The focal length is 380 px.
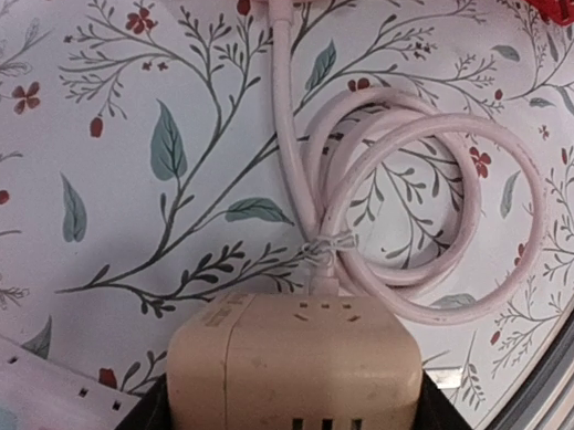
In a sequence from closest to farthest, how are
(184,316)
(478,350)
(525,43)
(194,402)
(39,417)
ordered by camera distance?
(194,402), (39,417), (184,316), (478,350), (525,43)

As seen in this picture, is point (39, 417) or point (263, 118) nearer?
point (39, 417)

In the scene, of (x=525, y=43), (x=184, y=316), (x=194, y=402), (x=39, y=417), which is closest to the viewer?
(x=194, y=402)

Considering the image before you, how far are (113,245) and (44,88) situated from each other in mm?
72

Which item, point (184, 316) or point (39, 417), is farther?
point (184, 316)

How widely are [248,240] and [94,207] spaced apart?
0.202ft

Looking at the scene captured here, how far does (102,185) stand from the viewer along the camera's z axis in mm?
133

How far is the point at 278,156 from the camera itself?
0.496ft

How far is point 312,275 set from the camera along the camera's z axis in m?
0.143

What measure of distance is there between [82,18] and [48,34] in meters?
0.017

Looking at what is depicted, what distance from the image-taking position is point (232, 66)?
5.82 inches

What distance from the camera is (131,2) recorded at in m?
0.137

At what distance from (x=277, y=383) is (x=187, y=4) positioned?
0.494 feet

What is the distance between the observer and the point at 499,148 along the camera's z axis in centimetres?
18.3

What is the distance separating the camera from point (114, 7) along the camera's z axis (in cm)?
13.5

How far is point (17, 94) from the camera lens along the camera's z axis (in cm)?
12.3

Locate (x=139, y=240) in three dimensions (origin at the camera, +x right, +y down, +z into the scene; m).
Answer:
(-0.056, 0.010, 0.136)

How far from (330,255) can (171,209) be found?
0.208 ft

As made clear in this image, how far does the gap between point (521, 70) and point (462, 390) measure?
0.635ft

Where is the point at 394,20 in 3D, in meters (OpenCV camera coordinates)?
(0.055, -0.099, 0.170)

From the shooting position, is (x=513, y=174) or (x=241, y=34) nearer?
(x=241, y=34)

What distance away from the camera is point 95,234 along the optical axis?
131mm

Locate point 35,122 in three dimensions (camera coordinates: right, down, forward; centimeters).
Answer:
(-10.1, -3.6, 12.6)
